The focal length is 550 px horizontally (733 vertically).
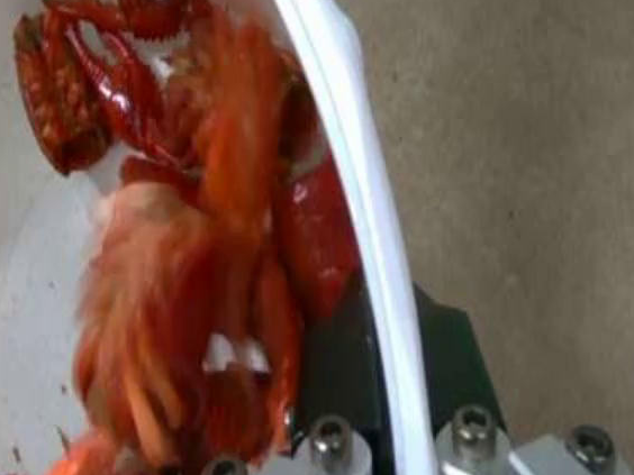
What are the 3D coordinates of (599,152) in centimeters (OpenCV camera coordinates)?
(33.1, -7.5, 63.5)

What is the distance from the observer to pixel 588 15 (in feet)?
2.096

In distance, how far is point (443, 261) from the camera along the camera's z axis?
74.5 cm

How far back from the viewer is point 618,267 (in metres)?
0.628

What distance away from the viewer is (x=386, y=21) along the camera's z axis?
2.543 feet

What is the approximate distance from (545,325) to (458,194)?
0.167 m

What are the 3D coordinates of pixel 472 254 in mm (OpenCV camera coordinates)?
(206, 17, 721)

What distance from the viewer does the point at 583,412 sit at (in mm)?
651

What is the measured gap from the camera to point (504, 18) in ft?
2.264

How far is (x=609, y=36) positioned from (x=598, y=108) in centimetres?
6.2

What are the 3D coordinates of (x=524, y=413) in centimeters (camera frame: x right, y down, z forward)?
(26.5, 16.9, 68.9)

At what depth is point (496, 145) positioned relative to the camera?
0.699 meters

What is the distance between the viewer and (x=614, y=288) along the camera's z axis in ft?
2.067

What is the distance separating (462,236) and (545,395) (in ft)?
0.600

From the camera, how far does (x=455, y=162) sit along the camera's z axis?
2.393ft
